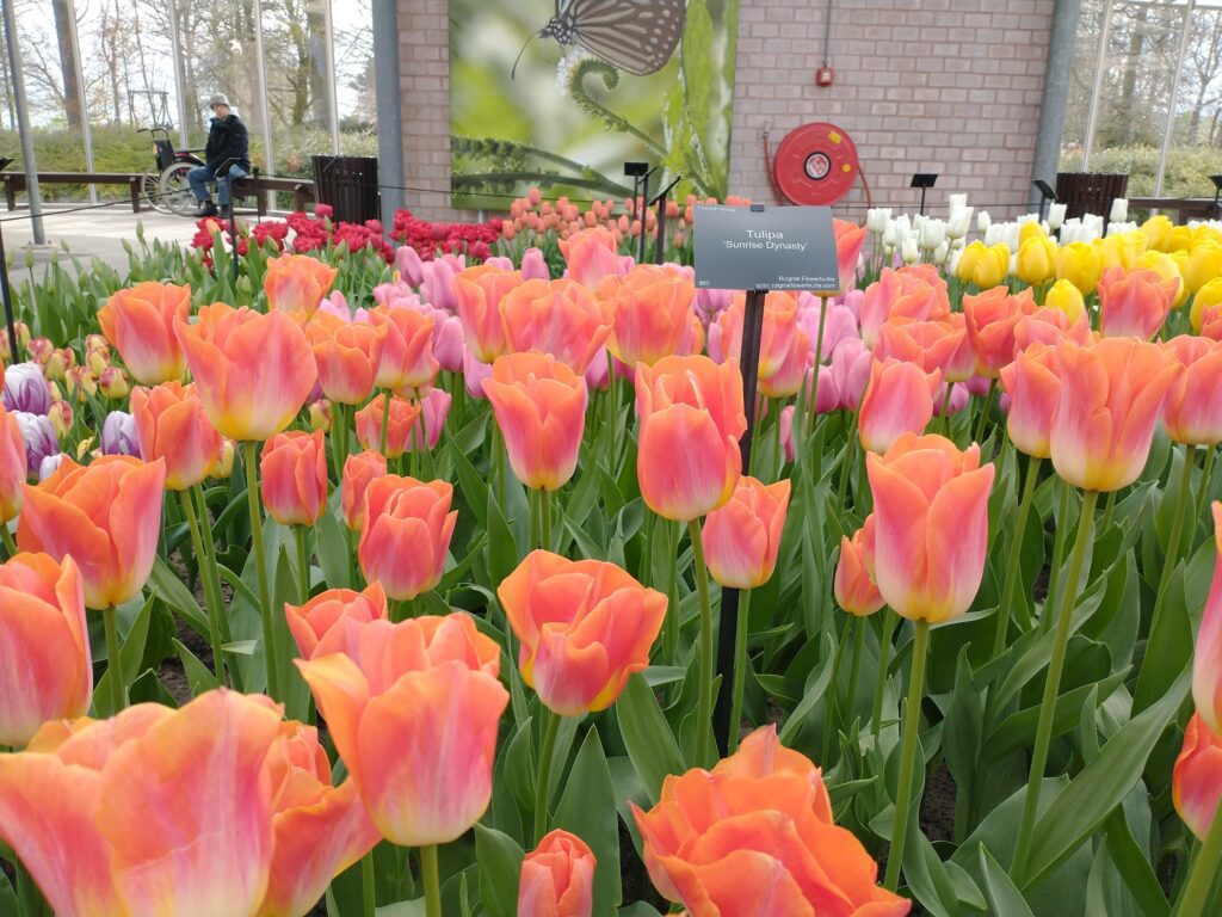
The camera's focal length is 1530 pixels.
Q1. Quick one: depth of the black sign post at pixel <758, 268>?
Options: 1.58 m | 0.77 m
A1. 1.58 m

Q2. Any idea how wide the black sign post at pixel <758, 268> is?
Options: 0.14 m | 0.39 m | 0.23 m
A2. 0.14 m

